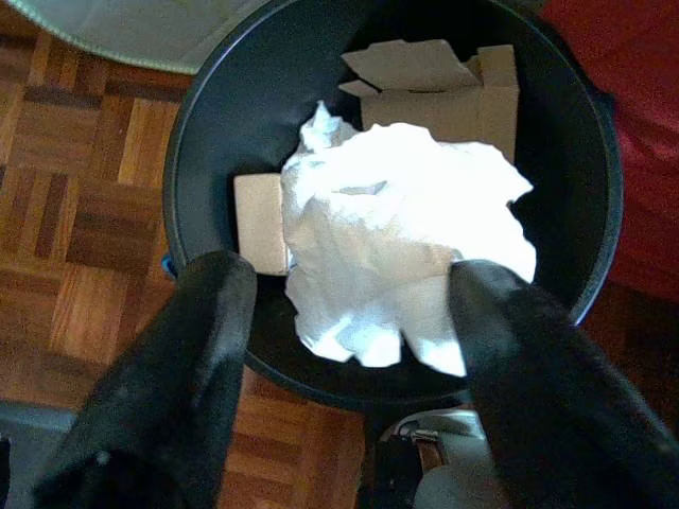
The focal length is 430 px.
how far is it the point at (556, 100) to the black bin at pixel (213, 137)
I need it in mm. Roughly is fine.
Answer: 245 mm
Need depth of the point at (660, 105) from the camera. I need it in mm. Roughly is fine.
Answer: 233 mm
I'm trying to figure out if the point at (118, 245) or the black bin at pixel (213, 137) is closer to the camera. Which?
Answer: the black bin at pixel (213, 137)
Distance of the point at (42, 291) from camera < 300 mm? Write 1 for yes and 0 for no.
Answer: 0
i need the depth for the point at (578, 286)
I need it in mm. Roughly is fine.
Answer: 263 mm
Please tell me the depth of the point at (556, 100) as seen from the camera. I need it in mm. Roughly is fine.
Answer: 287 mm
